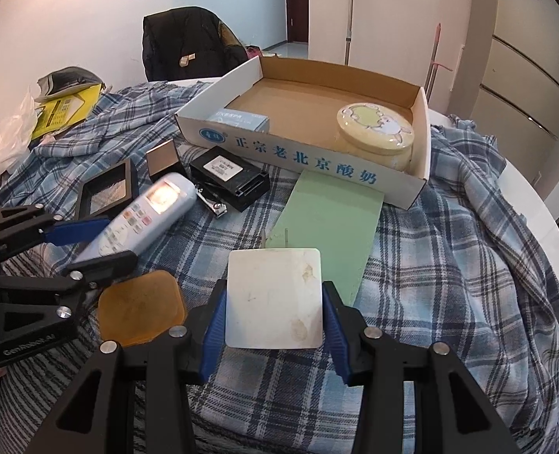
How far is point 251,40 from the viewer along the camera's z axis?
250.0 centimetres

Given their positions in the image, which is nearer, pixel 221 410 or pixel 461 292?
pixel 221 410

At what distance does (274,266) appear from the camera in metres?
0.114

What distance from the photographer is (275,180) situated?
0.207m

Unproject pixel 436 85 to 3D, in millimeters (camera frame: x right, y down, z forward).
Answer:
(959, -847, 1028)

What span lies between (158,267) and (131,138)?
0.731 feet

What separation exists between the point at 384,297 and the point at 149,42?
159.6 centimetres

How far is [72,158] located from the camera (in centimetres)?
25.5

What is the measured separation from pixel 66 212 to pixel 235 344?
0.790 feet

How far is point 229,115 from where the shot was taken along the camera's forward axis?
0.234 meters

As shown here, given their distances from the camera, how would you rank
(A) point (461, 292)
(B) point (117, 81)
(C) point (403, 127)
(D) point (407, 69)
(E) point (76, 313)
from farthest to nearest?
(B) point (117, 81) → (D) point (407, 69) → (C) point (403, 127) → (A) point (461, 292) → (E) point (76, 313)

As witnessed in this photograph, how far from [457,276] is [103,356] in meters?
0.202

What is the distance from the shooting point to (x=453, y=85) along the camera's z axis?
0.961m

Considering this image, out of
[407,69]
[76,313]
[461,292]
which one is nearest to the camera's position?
[76,313]

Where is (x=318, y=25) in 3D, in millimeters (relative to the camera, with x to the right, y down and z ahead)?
(253, -1229, 1070)

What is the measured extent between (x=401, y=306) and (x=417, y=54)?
4.942ft

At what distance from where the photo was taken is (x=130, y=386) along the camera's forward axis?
0.058 metres

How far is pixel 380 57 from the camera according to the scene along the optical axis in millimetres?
1070

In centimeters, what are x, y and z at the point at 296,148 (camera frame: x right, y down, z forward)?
(1.3, -6.2, 18.2)

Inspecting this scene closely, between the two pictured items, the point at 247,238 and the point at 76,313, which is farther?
the point at 247,238

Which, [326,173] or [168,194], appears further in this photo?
[326,173]

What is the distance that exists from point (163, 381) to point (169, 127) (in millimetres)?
298

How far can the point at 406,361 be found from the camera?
0.064 m
